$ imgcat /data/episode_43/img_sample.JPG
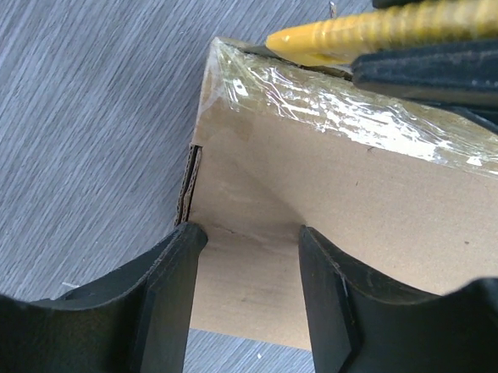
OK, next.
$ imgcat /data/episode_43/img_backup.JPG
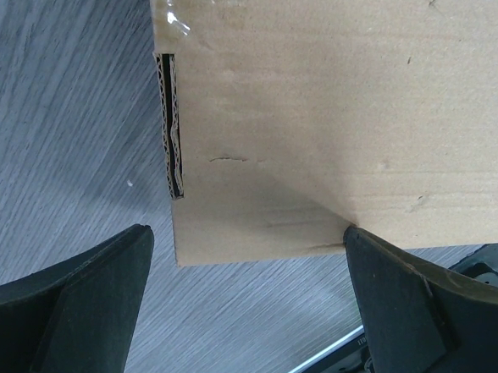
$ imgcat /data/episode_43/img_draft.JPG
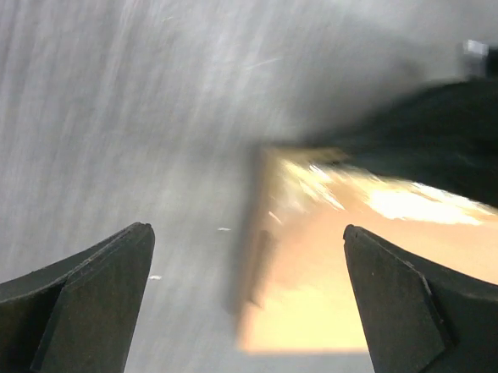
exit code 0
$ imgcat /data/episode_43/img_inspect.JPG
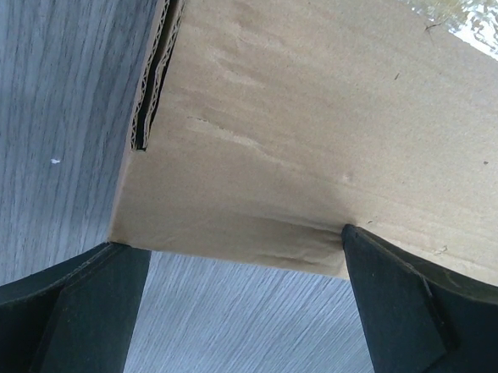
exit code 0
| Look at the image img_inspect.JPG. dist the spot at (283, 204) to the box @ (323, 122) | 3.4cm |
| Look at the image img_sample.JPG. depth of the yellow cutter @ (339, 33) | 8.7cm |
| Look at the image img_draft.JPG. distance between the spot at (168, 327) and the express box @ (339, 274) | 12.9cm |
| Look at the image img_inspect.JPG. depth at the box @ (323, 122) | 11.5cm |
